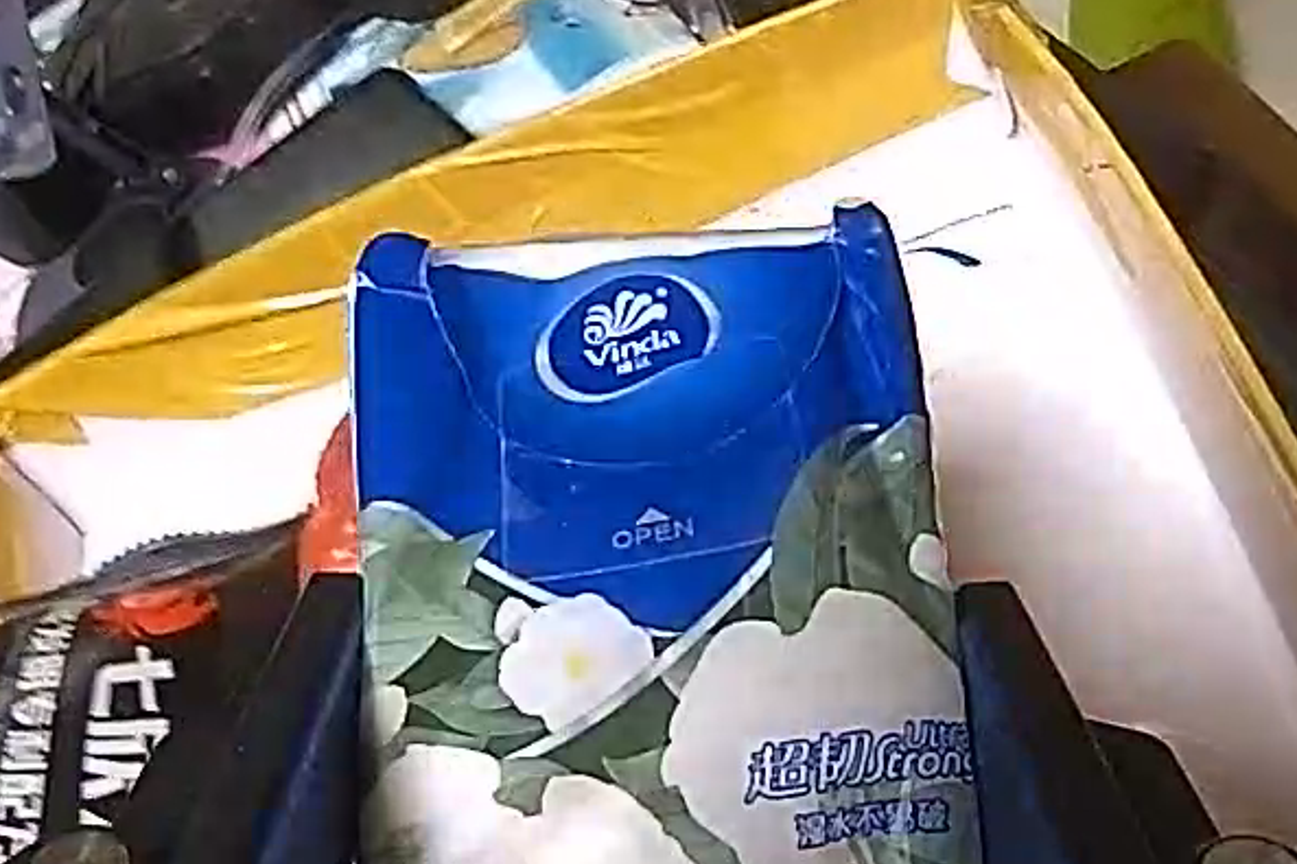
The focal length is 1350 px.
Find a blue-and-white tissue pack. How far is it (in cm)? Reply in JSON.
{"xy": [665, 683], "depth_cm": 10.5}
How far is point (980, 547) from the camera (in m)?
0.195
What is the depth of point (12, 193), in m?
0.380
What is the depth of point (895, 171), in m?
0.250
